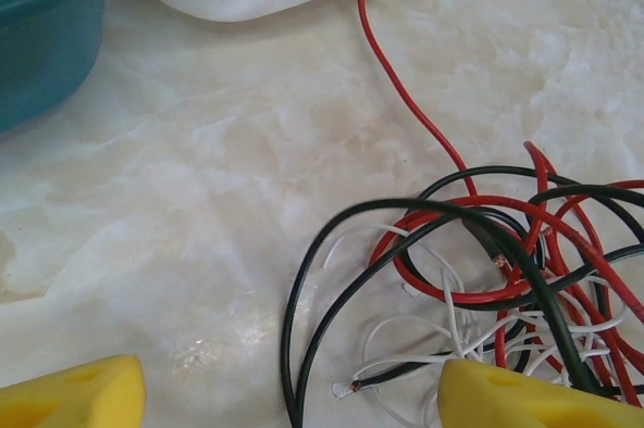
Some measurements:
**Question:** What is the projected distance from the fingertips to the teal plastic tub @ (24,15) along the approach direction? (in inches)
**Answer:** The teal plastic tub @ (24,15): 1.1 in.

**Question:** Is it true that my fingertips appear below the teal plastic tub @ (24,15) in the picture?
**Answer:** Yes.

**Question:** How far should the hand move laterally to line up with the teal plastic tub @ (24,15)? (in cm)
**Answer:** Just about 5.6 cm left.

